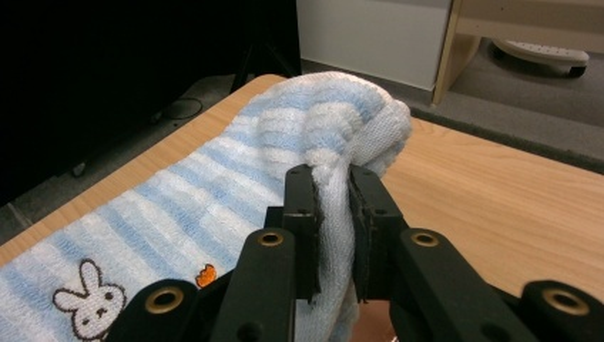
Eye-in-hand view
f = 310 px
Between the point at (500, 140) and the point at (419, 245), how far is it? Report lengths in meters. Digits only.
1.339
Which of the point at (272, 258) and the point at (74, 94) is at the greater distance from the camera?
point at (74, 94)
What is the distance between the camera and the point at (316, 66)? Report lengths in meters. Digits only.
1.575
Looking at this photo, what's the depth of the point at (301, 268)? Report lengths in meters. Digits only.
0.077
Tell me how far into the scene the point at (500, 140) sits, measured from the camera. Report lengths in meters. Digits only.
1.176
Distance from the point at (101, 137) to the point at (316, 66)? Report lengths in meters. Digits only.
1.015
